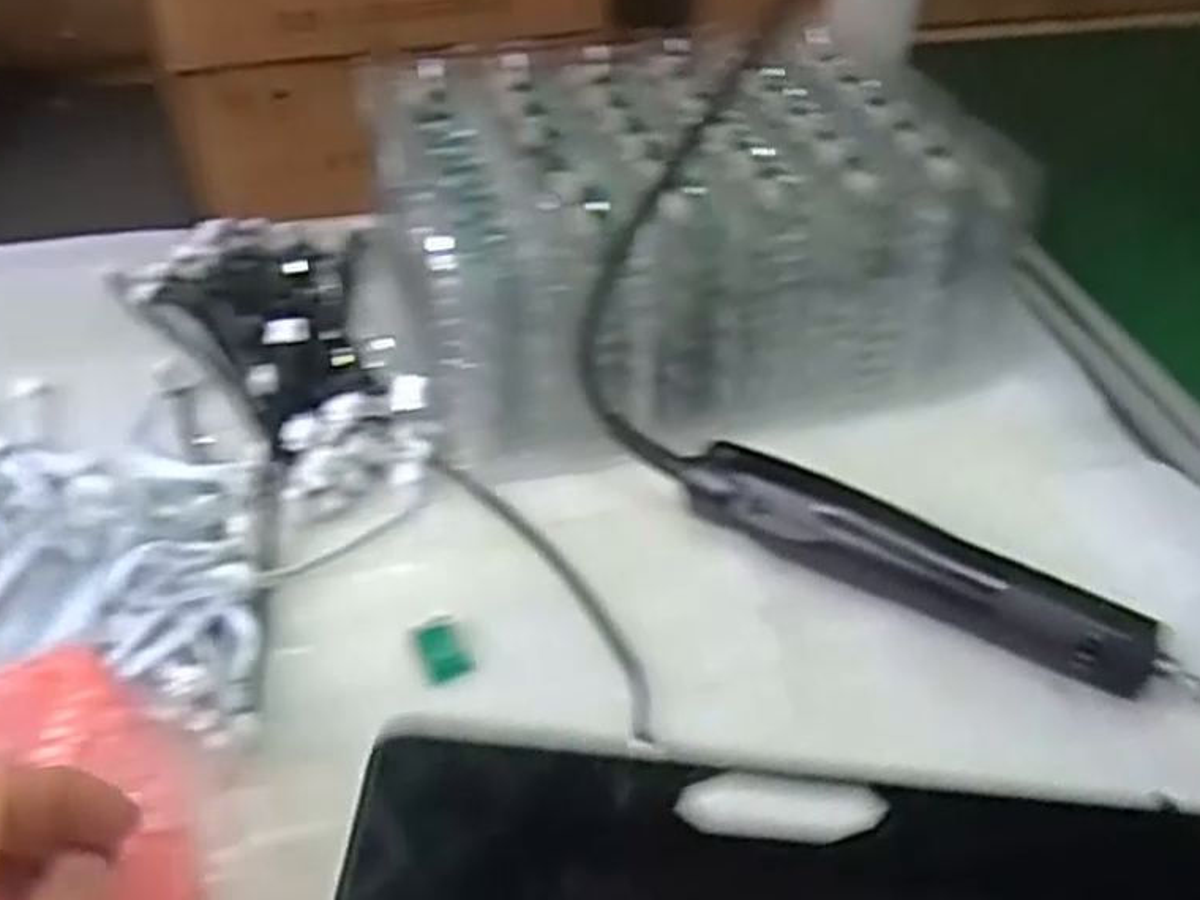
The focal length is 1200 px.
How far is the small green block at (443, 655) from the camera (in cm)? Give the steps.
Opposite edges: (427, 620), (456, 680)
Real size ≈ 2.5 cm
Size in pixels = sqrt((456 - 427)^2 + (680 - 620)^2) = 67 px
Distance = focal length * real size / size in pixels = 1200 * 2.5 / 67 = 44.8 cm
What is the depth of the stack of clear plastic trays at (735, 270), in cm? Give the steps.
Opposite edges: (396, 275), (1040, 179)
Real size ≈ 33.3 cm
Size in pixels = sqrt((1040 - 396)^2 + (275 - 179)^2) = 651 px
Distance = focal length * real size / size in pixels = 1200 * 33.3 / 651 = 61.4 cm
